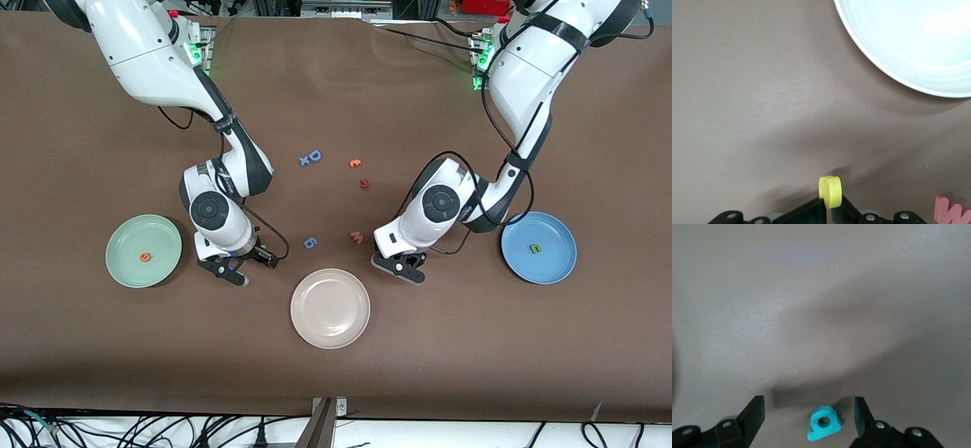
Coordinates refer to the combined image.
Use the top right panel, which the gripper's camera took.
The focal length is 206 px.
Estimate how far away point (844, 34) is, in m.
0.179
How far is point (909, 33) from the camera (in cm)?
18.0
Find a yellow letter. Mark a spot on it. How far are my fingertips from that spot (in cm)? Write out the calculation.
Where the fingertips would meet: at (830, 201), depth ≈ 16.4 cm
Yellow letter: at (831, 191), depth ≈ 14.1 cm
Ahead = object depth − fingertip depth = 14.1 − 16.4 = -2.3 cm
Right of the fingertips ≈ 0.2 cm
Down from the fingertips ≈ -1.5 cm
Distance = √(ahead² + right² + down²) = √((-2.3)² + 0.2² + (-1.5)²) = 2.8 cm
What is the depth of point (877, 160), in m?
0.182
